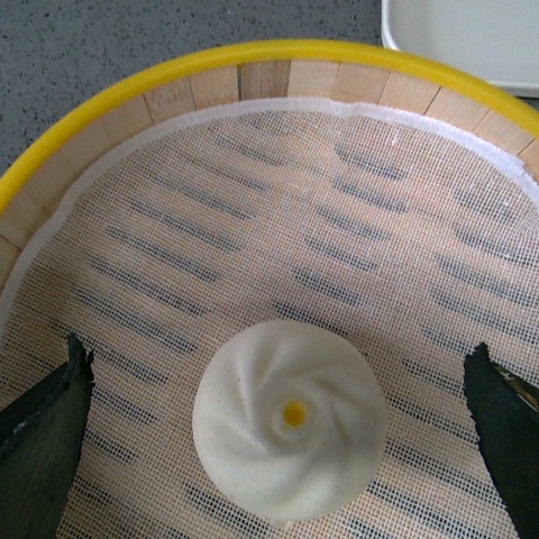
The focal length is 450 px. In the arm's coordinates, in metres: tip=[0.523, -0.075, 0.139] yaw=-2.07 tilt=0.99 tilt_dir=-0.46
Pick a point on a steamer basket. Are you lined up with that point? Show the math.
Steamer basket: pixel (340, 72)
Going straight down, the gripper lands at: (269, 389)
Gap right in the picture ≈ 0.026 m
Gap up in the picture ≈ 0.107 m
Picture right, in the arm's axes = (cos(yaw), sin(yaw)) = (cos(-2.07), sin(-2.07)) = (-0.479, -0.878)
Picture up, in the arm's axes = (-sin(yaw), cos(yaw)) = (0.878, -0.479)
Move = gap right × picture right + gap up × picture up = 0.026 × (-0.479, -0.878) + 0.107 × (0.878, -0.479) = (0.081, -0.074) m
Goal = tip + move = (0.523, -0.075) + (0.081, -0.074) = (0.604, -0.149) m
Length of the move = √(0.081² + (-0.074)²) = 0.110 m
Lined up (within 0.02 m)? 0.110 ≥ 0.02, so no
